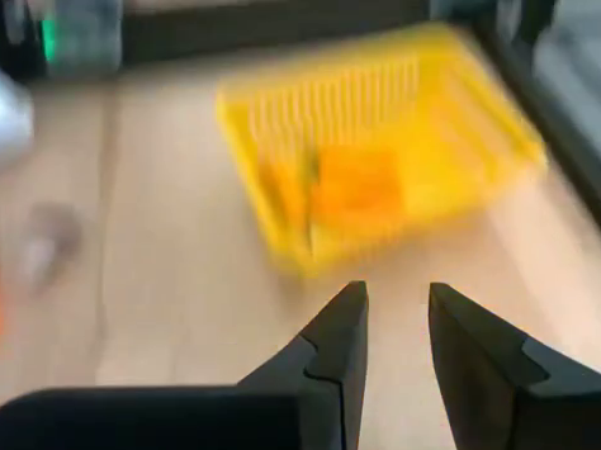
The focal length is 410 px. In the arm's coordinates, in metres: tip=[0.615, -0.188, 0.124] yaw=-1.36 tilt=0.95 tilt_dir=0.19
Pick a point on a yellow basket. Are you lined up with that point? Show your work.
Yellow basket: pixel (397, 94)
Going straight down, the gripper lands at: (374, 396)
Gap right in the image ~ 0.015 m
Gap up in the image ~ 0.191 m
Image right, in the arm's axes = (cos(yaw), sin(yaw)) = (cos(-1.36), sin(-1.36)) = (0.209, -0.978)
Image up, in the arm's axes = (-sin(yaw), cos(yaw)) = (0.978, 0.209)
Move = gap right * image right + gap up * image up = 0.015 * (0.209, -0.978) + 0.191 * (0.978, 0.209) = (0.190, 0.025) m
Goal = tip + move = (0.615, -0.188) + (0.190, 0.025) = (0.805, -0.163) m
Length of the move = sqrt(0.190**2 + 0.025**2) = 0.192 m
Lined up (within 0.02 m)? 0.192 >= 0.02, so no
